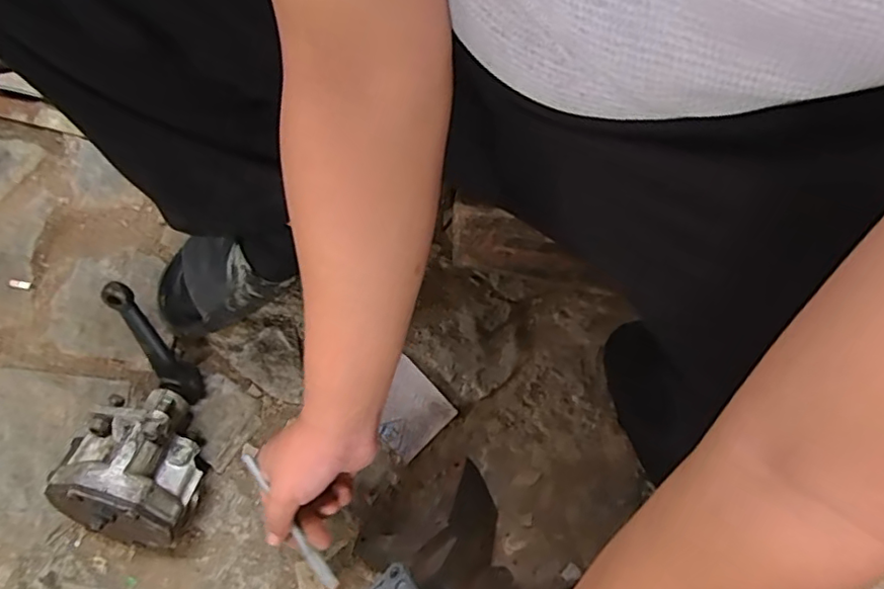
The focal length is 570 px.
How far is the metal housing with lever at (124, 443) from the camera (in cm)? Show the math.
Opposite edges: (131, 289), (65, 516)
Real span: about 25.5 cm
Span in the image = sqrt((131 - 65)^2 + (516 - 289)^2) = 236 px
Distance from the camera = focal length * real span / span in the image = 570 * 25.5 / 236 = 61.6 cm
